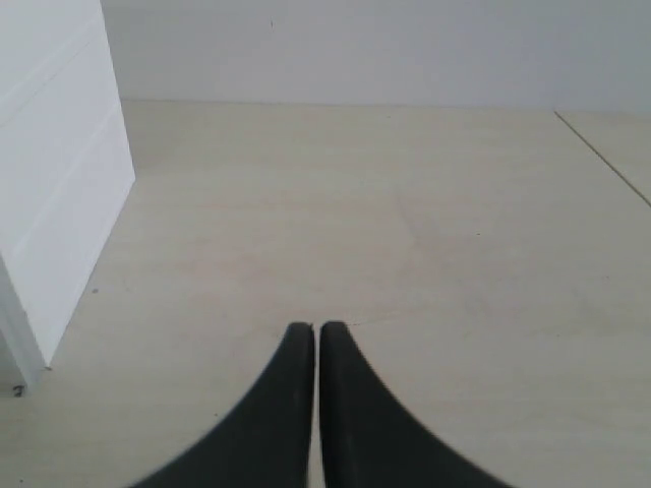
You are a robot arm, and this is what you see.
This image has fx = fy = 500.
Between the cabinet at column 55, row 184 and the surface at column 115, row 149, the object deeper in the scene is the surface at column 115, row 149.
Of the surface at column 449, row 422 and the surface at column 578, row 42, the more remote from the camera is the surface at column 578, row 42.
The surface at column 133, row 390 sits 12 inches from the camera.
The distance from the cabinet at column 55, row 184 to the surface at column 104, row 430 is 6 inches.
